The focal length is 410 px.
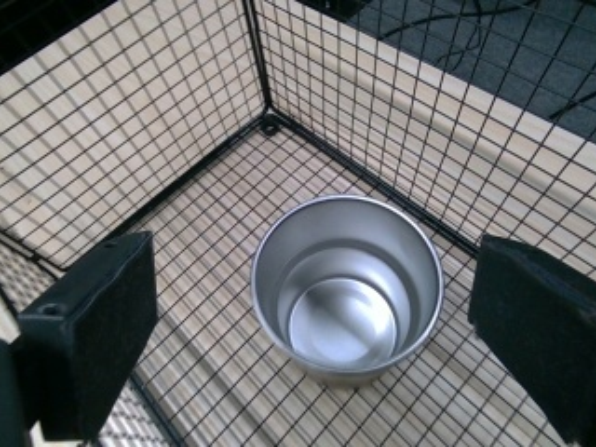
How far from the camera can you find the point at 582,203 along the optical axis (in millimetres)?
271

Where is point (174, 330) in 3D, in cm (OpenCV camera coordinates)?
(-7.9, 6.8, 25.4)

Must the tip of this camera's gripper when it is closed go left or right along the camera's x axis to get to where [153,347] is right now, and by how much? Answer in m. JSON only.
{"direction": "left", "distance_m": 0.093}

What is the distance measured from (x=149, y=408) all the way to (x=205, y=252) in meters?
0.103

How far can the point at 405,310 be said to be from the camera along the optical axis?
20.6cm

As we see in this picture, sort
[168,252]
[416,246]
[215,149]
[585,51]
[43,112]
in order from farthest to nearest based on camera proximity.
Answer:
[585,51], [43,112], [215,149], [168,252], [416,246]

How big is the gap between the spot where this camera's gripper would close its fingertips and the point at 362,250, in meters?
0.107

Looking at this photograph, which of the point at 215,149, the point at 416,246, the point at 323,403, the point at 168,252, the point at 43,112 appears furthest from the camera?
the point at 43,112

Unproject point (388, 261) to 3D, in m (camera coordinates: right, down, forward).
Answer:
(0.045, 0.019, 0.207)

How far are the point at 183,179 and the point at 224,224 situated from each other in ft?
0.166

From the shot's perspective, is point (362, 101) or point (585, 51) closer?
point (362, 101)

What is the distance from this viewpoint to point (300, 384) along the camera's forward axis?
233mm

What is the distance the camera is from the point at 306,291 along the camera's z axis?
0.745 ft

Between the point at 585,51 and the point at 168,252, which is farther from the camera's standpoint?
the point at 585,51

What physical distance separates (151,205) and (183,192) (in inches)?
1.00

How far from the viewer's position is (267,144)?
1.052 ft

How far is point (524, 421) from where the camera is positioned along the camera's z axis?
0.711 ft

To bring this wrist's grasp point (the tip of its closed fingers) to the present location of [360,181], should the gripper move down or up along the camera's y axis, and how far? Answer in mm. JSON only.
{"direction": "up", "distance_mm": 37}

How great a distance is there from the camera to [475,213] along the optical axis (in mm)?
275

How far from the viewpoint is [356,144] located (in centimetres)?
30.8

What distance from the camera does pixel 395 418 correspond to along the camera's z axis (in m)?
0.221

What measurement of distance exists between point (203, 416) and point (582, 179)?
28.4cm

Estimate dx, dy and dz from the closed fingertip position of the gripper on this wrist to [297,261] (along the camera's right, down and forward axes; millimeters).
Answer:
(-3, 14, 101)

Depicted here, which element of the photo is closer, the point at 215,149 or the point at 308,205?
the point at 308,205

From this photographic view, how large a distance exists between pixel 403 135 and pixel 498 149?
66 mm

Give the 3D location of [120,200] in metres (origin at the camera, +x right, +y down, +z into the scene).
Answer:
(-0.140, -0.018, 0.309)

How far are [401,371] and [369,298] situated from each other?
0.048 meters
